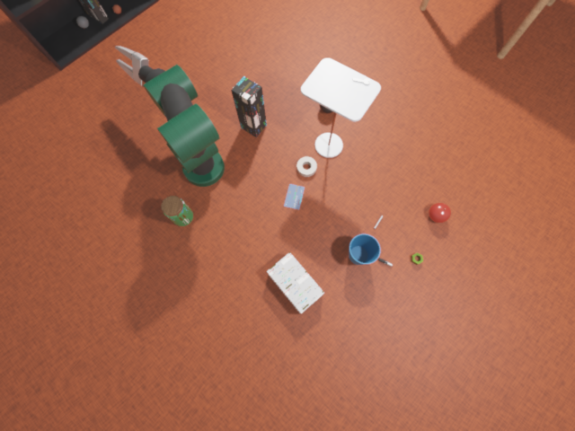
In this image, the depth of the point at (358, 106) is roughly 87.6 cm.
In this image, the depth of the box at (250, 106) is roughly 102.8 cm.
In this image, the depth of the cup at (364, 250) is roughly 106.1 cm.
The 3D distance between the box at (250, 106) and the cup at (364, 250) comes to 58.7 cm.
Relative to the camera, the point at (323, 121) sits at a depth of 121.9 cm.
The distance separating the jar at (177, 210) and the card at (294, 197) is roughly 38.5 cm.
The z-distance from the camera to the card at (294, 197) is 112.5 cm.
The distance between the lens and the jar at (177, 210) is 99.0 cm.
